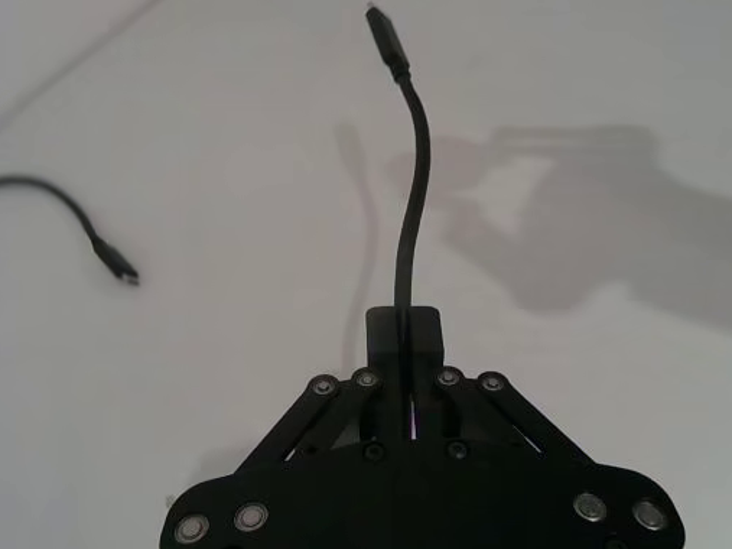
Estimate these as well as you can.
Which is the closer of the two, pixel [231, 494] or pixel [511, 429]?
Pixel [231, 494] is closer to the camera.
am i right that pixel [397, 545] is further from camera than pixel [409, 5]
No
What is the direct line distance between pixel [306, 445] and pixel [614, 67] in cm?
Just about 30.9 centimetres.
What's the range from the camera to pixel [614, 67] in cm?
Roughly 33.4 centimetres.
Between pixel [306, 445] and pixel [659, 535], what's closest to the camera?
Pixel [659, 535] is closest.
